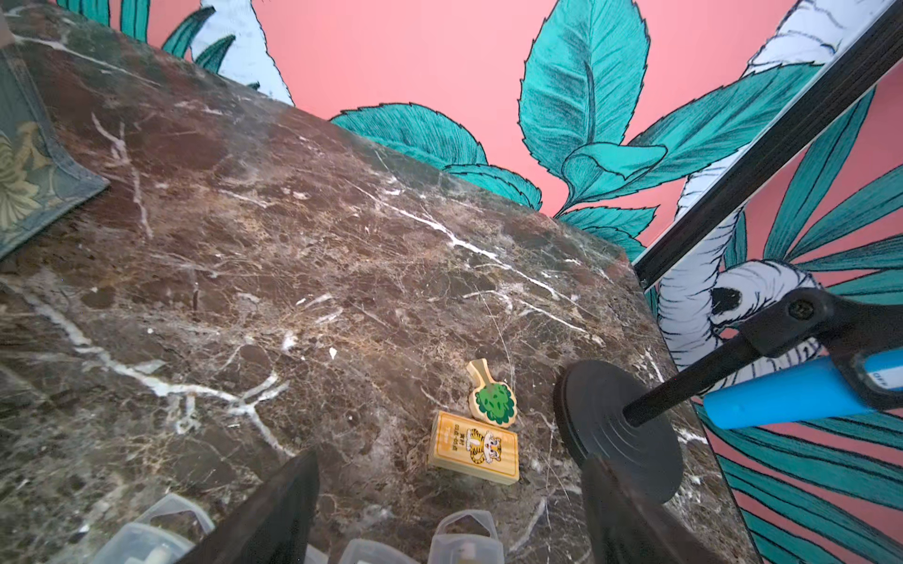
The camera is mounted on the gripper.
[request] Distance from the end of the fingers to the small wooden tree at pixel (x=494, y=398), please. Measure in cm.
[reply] 16.0 centimetres.
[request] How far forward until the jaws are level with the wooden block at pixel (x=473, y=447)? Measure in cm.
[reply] 8.3 centimetres.
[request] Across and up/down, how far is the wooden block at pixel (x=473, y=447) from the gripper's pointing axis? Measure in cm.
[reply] Right 1.6 centimetres, down 9.4 centimetres.
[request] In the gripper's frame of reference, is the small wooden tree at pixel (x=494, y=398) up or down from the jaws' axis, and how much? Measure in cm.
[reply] Down 9.5 centimetres.
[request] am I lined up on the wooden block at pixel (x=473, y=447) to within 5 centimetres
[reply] Nope.
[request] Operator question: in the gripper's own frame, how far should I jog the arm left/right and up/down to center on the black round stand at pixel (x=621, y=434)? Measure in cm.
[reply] Right 14.2 centimetres, down 12.8 centimetres.
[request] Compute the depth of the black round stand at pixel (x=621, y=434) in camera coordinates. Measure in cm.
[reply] 26.1 centimetres.
